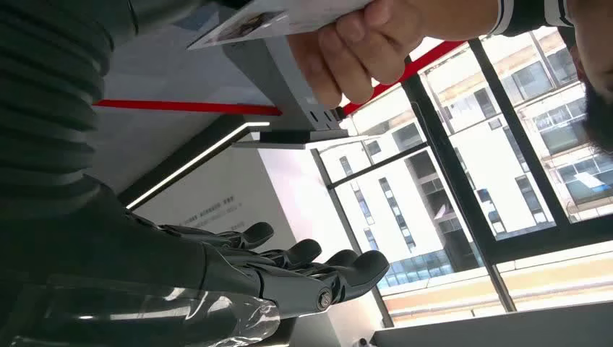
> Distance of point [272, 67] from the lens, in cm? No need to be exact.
116 cm
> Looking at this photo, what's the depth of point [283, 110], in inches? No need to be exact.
45 in
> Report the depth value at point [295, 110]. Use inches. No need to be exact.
44 in
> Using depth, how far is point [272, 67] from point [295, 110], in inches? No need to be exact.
8 in
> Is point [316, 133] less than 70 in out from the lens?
yes
